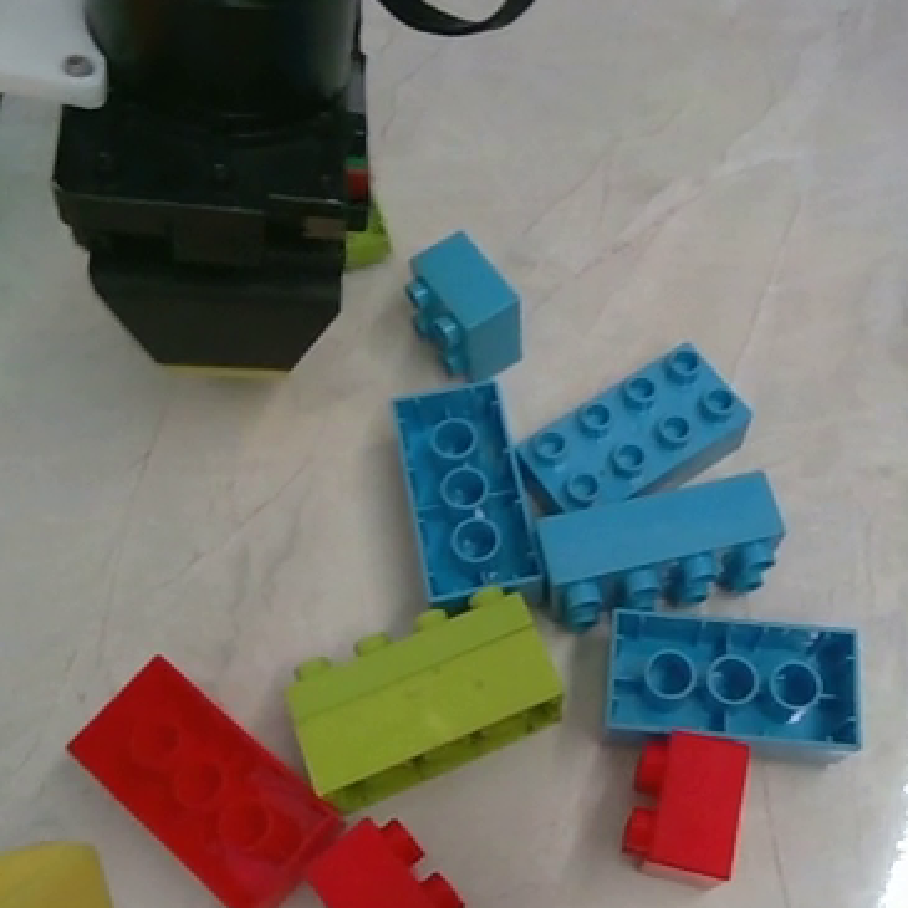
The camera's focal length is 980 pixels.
Question: Which way should the gripper move sideways to bump into the red lego at <190, 772>, left or right, from the camera's view?
Answer: left

Question: Using screen coordinates where y increases downward, is the dy needed to move a cursor from the red lego at <190, 772> to the blue lego at <670, 421> negative or positive?
Answer: negative

Question: After a 90-degree counterclockwise rotation of the image, is the lime brick at <439, 697> positioned below or above the blue lego at <670, 421>?
Answer: below

Question: Which would survive longer if the image were gradually cropped from the right: the red lego at <190, 772> or the lime brick at <439, 697>?
Answer: the red lego

